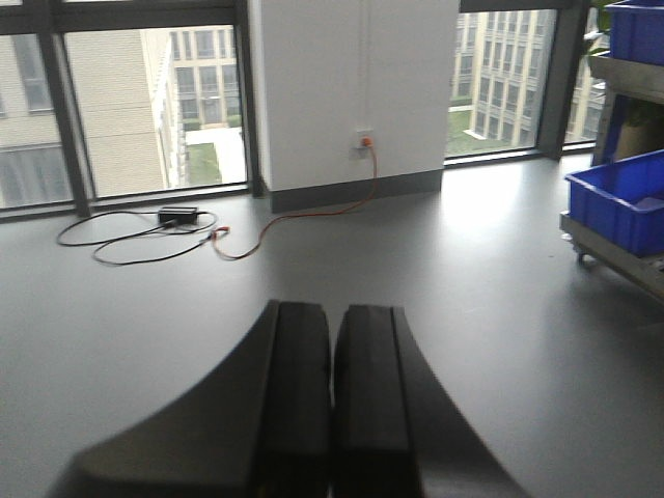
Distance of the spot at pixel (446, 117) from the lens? Approx. 8.5 ft
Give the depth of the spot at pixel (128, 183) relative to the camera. Approx. 8.2 ft
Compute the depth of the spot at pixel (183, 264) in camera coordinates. Approx. 6.7 ft
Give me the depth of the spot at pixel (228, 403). Approx. 0.3 ft
